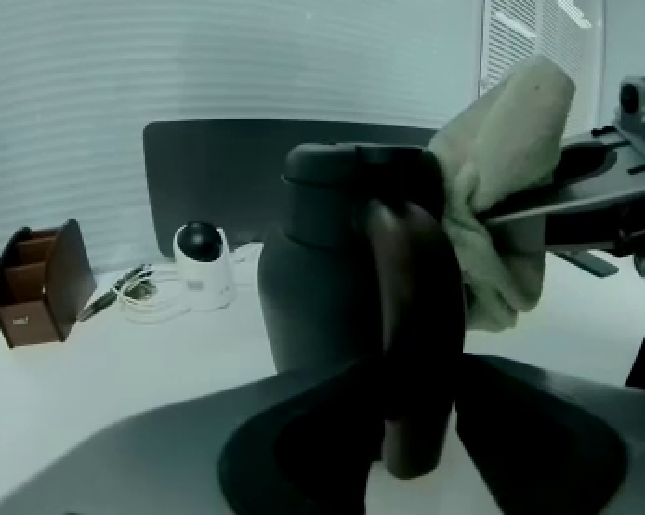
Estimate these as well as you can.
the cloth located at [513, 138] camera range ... 9.6 cm
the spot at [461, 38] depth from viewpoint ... 58.8 cm
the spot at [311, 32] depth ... 49.8 cm
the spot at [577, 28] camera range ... 71.8 cm
